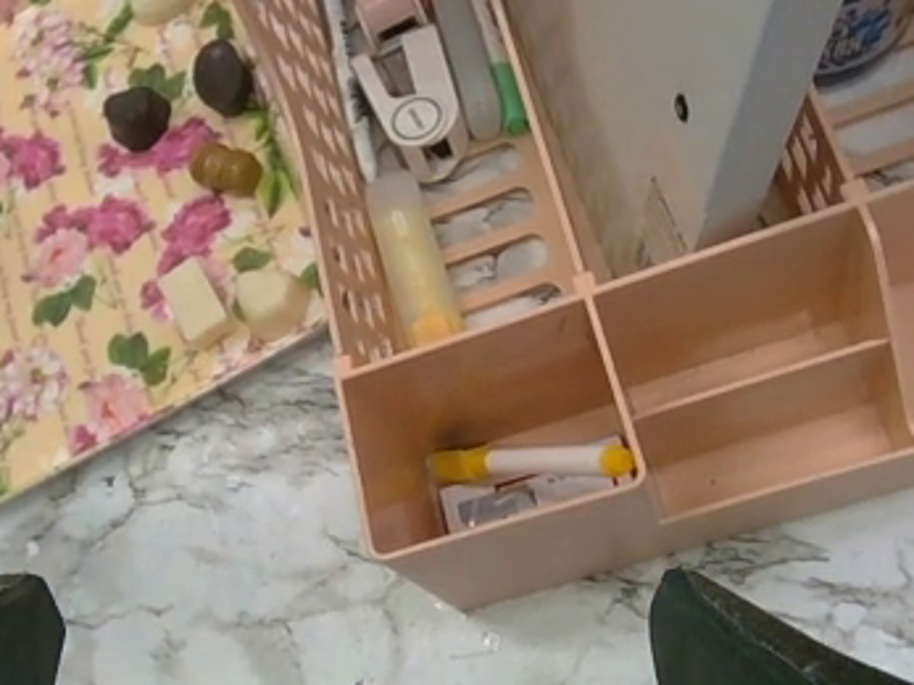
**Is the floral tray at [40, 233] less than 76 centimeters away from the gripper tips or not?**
yes

